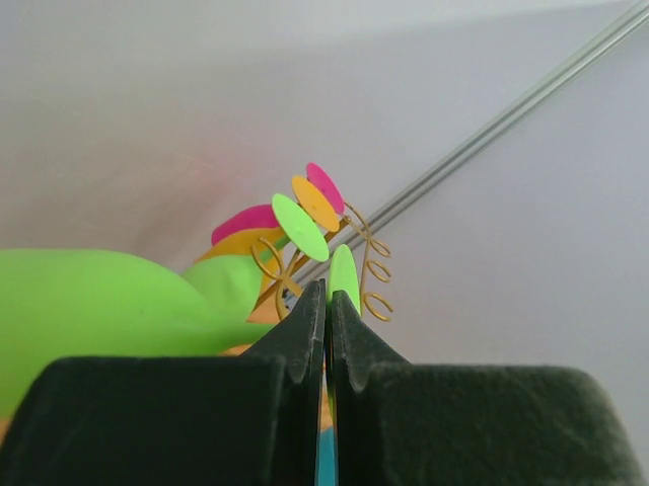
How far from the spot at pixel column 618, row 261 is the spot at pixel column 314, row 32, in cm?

about 62.5 cm

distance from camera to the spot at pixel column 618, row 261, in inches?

about 26.6 in

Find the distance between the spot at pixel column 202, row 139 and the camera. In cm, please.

about 48.5 cm

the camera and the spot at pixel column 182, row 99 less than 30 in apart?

yes

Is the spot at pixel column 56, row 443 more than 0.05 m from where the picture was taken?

no

